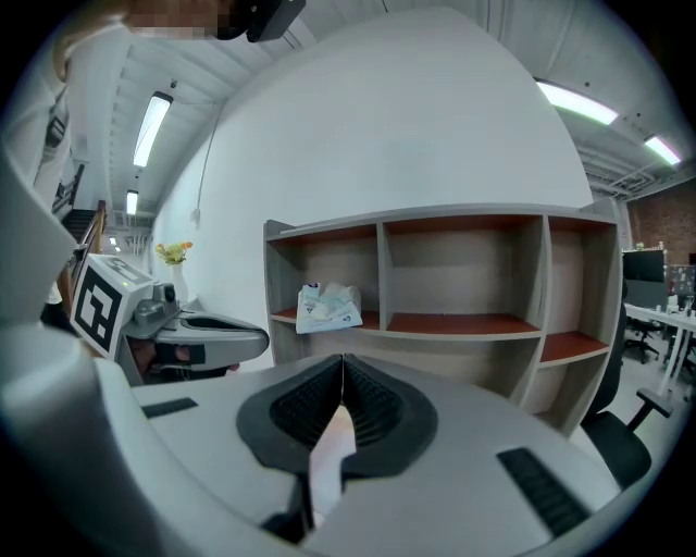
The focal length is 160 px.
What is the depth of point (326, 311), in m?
0.334
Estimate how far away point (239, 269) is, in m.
0.692
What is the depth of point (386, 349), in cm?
42.9
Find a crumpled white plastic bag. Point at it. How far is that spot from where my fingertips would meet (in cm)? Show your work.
Where the fingertips would meet: at (337, 353), depth: about 10.7 cm
Crumpled white plastic bag: at (326, 308), depth: about 34.1 cm
Forward = object depth - fingertip depth = 34.1 - 10.7 = 23.4 cm
Right of the fingertips: about -3.6 cm
Down from the fingertips: about 1.4 cm
Straight-line distance = sqrt(forward^2 + right^2 + down^2) = sqrt(23.4^2 + (-3.6)^2 + 1.4^2) = 23.7 cm
